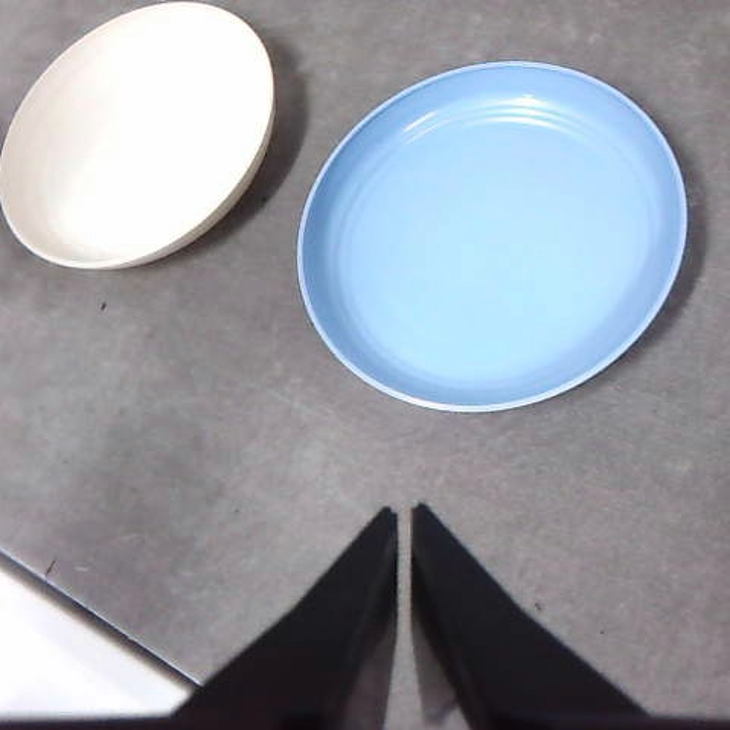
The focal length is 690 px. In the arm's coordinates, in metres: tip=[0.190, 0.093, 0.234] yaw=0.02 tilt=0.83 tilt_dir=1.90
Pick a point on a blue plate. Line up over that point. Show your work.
Blue plate: at (491, 240)
Where the gripper would land: (546, 611)
Error right in the picture ≈ -0.012 m
Error up in the picture ≈ 0.189 m
Picture right, in the arm's axes = (cos(yaw), sin(yaw)) = (cos(0.02), sin(0.02)) = (1.000, 0.020)
Picture up, in the arm's axes = (-sin(yaw), cos(yaw)) = (-0.020, 1.000)
Move = error right × picture right + error up × picture up = -0.012 × (1.000, 0.020) + 0.189 × (-0.020, 1.000) = (-0.016, 0.189) m
Target = tip + move = (0.190, 0.093) + (-0.016, 0.189) = (0.174, 0.282) m
Length of the move = √((-0.016)² + 0.189²) = 0.190 m
Lined up already (within 0.02 m)? 0.190 ≥ 0.02, so no
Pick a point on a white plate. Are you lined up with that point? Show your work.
White plate: at (136, 140)
Where the gripper would land: (546, 611)
Error right in the picture ≈ -0.246 m
Error up in the picture ≈ 0.300 m
Picture right, in the arm's axes = (cos(yaw), sin(yaw)) = (cos(0.02), sin(0.02)) = (1.000, 0.020)
Picture up, in the arm's axes = (-sin(yaw), cos(yaw)) = (-0.020, 1.000)
Move = error right × picture right + error up × picture up = -0.246 × (1.000, 0.020) + 0.300 × (-0.020, 1.000) = (-0.252, 0.295) m
Target = tip + move = (0.190, 0.093) + (-0.252, 0.295) = (-0.062, 0.388) m
Length of the move = √((-0.252)² + 0.295²) = 0.388 m
Lined up (within 0.02 m)? 0.388 ≥ 0.02, so no
